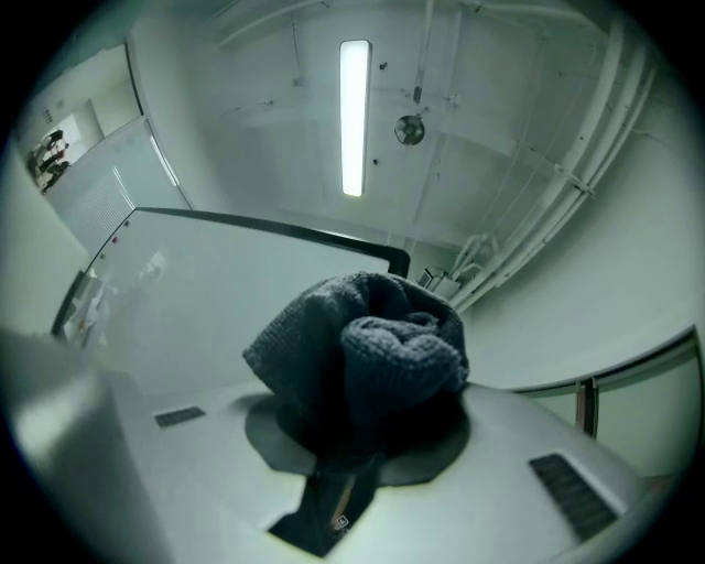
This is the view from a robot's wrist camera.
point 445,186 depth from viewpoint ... 1.71 meters
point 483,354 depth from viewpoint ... 1.62 meters
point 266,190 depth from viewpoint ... 2.51 meters
